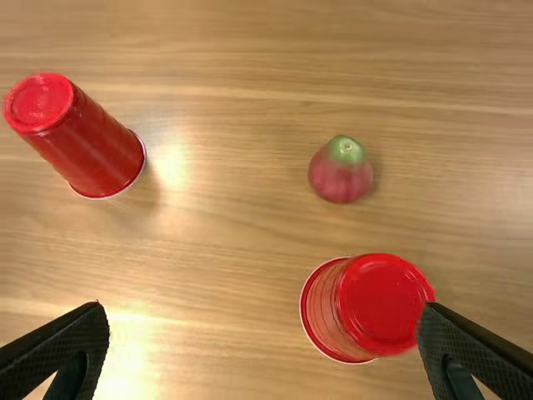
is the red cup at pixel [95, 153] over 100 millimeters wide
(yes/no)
no
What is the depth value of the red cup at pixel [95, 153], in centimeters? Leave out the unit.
31.5
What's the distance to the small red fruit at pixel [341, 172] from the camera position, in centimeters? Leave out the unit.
29.4
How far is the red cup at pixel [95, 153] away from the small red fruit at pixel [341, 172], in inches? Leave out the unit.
9.3
